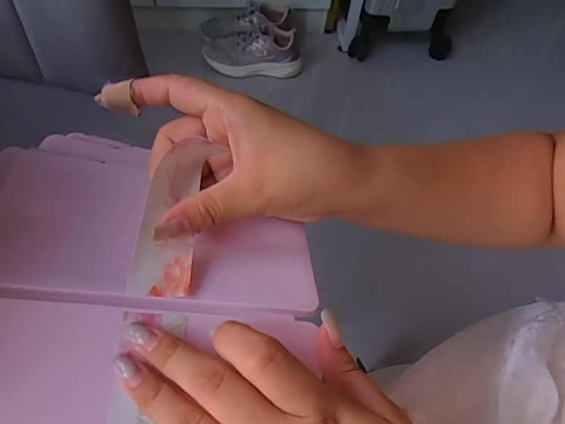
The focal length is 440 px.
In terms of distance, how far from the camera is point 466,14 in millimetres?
1414

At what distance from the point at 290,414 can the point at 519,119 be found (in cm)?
185.4

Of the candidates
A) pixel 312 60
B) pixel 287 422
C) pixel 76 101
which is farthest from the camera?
pixel 312 60

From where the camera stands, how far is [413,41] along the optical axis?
131.1 centimetres

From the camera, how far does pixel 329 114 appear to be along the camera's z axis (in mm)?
1428

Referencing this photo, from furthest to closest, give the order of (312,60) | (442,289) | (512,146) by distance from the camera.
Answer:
(312,60) > (442,289) > (512,146)

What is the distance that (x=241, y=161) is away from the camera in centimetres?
23.1

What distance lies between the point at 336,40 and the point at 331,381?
1334mm

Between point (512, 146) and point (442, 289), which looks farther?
point (442, 289)

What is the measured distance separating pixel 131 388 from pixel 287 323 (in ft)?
0.267

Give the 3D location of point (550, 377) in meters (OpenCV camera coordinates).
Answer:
(0.195, 0.121, 0.317)

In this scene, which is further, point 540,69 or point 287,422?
point 540,69

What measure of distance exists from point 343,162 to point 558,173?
0.169 metres

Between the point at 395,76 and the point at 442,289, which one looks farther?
the point at 395,76

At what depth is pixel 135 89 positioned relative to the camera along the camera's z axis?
239 millimetres

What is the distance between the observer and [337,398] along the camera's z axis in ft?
0.600

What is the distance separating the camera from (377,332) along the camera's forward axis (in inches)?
28.36

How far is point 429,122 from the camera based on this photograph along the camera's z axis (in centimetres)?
165.6

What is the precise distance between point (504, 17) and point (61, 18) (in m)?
1.578

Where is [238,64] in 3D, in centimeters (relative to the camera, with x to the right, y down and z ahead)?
(-11.7, -39.0, 117.8)

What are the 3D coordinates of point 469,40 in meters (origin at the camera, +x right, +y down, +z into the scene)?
(0.627, -0.576, 1.500)

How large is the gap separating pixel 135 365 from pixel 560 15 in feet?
6.267

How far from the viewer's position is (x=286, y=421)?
17.0cm
